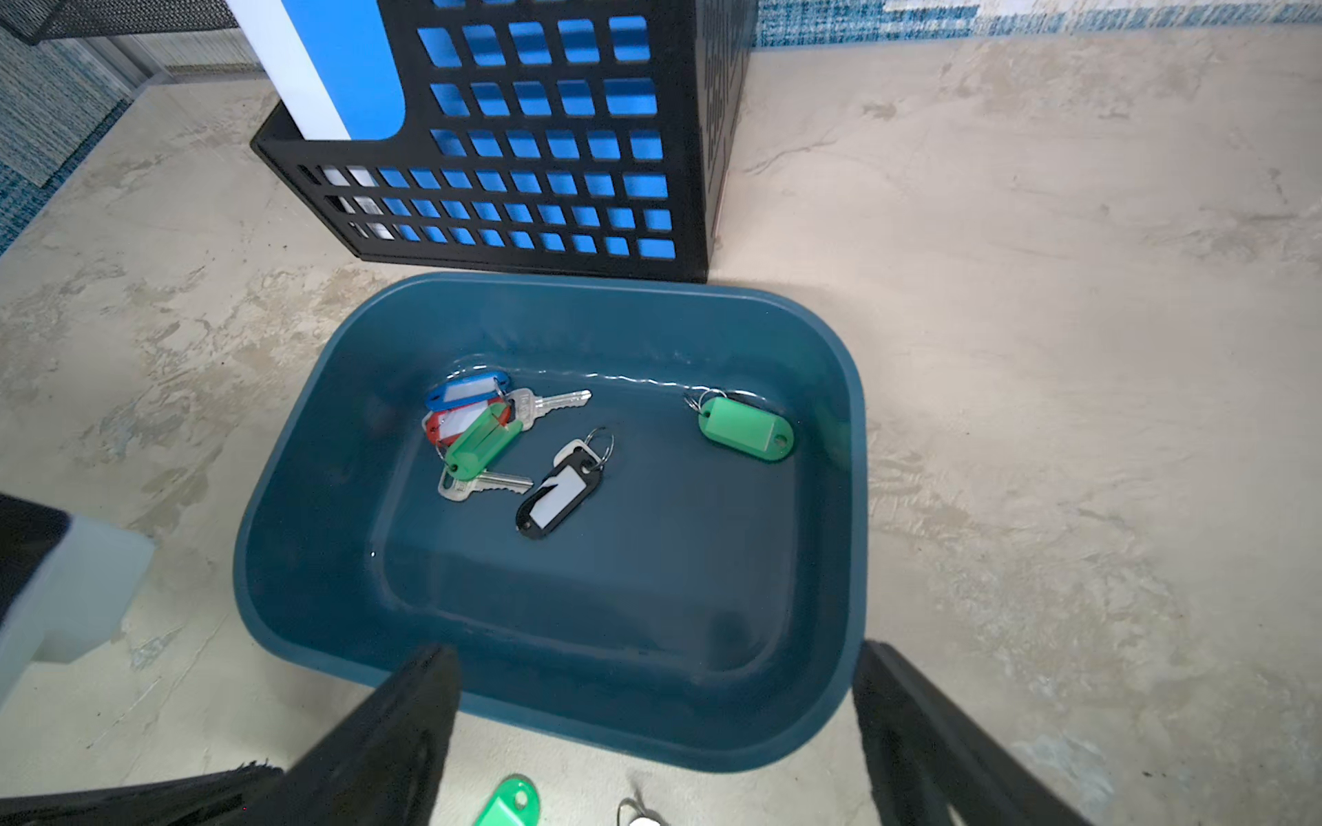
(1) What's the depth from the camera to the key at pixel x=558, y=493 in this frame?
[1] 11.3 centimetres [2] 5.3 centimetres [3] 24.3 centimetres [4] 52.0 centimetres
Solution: 3
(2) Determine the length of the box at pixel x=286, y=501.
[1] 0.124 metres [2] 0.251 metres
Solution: 2
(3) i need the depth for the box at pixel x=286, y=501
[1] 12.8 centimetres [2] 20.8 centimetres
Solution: 2
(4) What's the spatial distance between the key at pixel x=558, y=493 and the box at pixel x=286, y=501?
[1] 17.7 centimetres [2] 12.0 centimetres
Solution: 2
